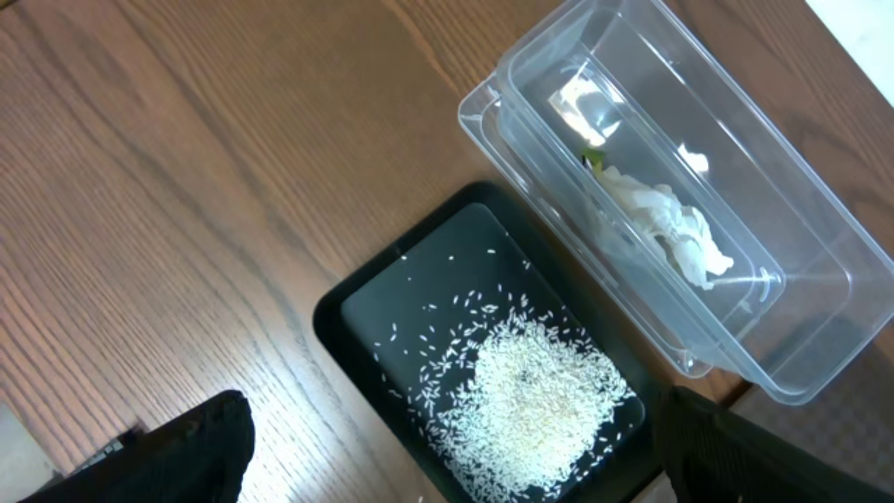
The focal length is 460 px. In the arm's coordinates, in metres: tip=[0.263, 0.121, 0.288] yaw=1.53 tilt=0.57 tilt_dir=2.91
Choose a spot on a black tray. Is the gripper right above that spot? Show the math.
Black tray: at (472, 249)
Spot straight below the gripper: (406, 328)
Offset right in the picture ≈ 0.057 m
Offset up in the picture ≈ 0.068 m
Picture right, in the arm's axes = (cos(yaw), sin(yaw)) = (cos(1.53), sin(1.53)) = (0.041, 0.999)
Picture up, in the arm's axes = (-sin(yaw), cos(yaw)) = (-0.999, 0.041)
Move = offset right * picture right + offset up * picture up = 0.057 * (0.041, 0.999) + 0.068 * (-0.999, 0.041) = (-0.066, 0.060) m
New position = tip + move = (0.263, 0.121) + (-0.066, 0.060) = (0.197, 0.181) m
Length of the move = sqrt((-0.066)^2 + 0.060^2) = 0.089 m
Lined up (within 0.02 m)? 0.089 >= 0.02, so no
